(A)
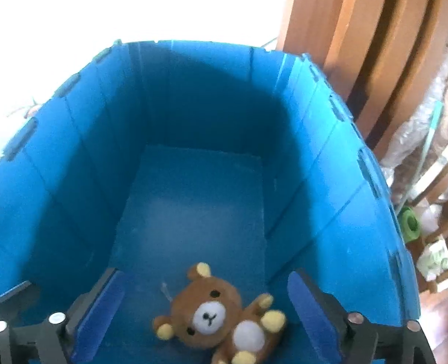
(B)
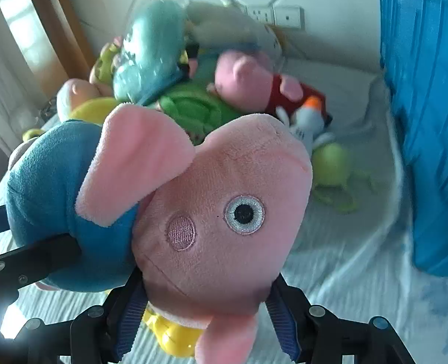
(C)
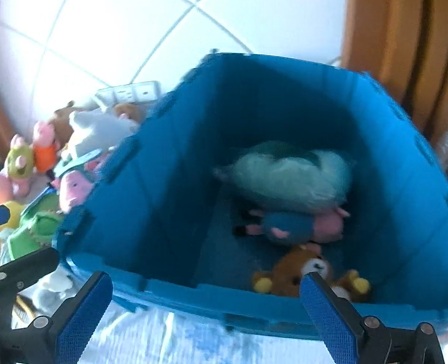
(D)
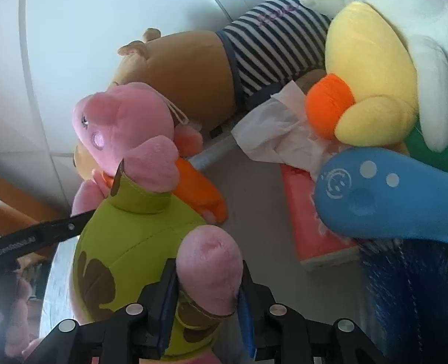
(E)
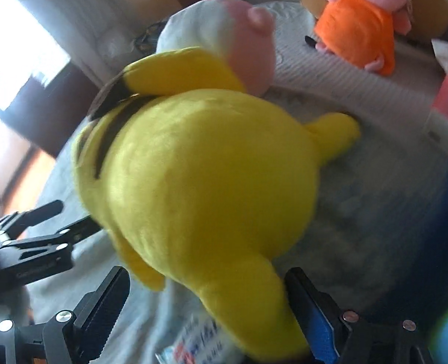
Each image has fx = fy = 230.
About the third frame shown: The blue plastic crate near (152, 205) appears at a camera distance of 26.4 cm.
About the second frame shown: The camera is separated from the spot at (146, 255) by 9.5 cm.
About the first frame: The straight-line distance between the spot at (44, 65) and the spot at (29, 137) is 49.2 cm.
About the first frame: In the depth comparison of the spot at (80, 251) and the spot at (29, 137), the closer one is the spot at (29, 137).
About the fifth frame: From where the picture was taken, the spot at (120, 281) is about 9.1 cm away.
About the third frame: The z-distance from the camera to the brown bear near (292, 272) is 33.3 cm.
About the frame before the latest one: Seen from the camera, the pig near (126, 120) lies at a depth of 18.4 cm.
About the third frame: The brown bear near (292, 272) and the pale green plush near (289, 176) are 16.5 cm apart.
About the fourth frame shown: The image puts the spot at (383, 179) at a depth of 10.0 cm.
